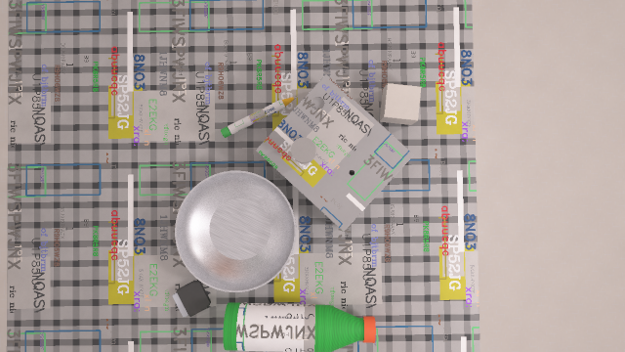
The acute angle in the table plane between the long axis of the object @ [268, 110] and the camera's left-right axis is 27°.
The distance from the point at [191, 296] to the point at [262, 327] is 10.3 centimetres.
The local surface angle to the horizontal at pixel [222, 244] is 0°.
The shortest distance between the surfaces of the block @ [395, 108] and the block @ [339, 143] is 1.4 centimetres.
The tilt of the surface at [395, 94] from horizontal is 0°.
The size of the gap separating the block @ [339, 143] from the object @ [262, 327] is 9.1 centimetres.
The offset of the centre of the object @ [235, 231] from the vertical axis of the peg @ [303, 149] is 12.1 centimetres.
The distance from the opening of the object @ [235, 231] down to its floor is 3.6 centimetres.
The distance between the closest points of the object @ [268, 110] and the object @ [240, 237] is 4.9 centimetres.
